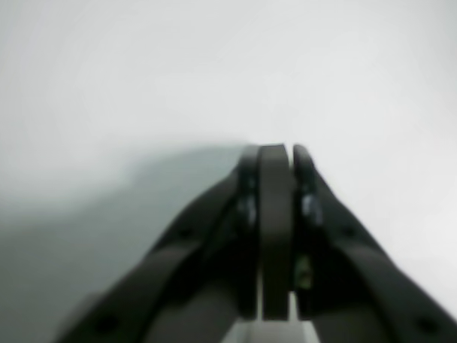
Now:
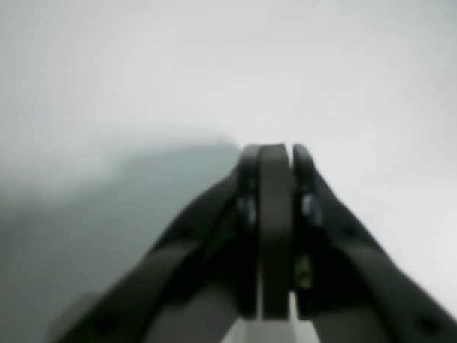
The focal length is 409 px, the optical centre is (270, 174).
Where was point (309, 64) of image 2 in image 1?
[216, 67]
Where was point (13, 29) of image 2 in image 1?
out of view
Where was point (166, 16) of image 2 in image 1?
[61, 28]
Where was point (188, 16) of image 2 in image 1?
[84, 26]
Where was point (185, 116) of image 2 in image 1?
[89, 133]
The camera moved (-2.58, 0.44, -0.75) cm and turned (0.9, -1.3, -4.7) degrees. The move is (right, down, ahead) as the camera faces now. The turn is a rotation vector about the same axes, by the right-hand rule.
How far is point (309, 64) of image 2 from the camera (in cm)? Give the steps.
In image 1: (216, 67)
Lens distortion: small
Corrected for the turn = (216, 67) rotated by (-0.9, 1.3, 4.7) degrees = (234, 70)
Disparity in x = 234 − 309 = -75 px
Pixels from centre = 234 − 270 = -36 px
Depth = (focal length × move right − pixels from centre × move ahead) ÷ disparity = (409 × (-2.58) − (-36) × (-0.75)) ÷ (-75) = (-1055.22 − 27) ÷ (-75) = -1082.22 ÷ (-75) = 14.4 cm
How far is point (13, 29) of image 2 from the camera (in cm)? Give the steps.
In image 1: out of view, so can't triangulate
Estimated depth ≈ 15.0 cm
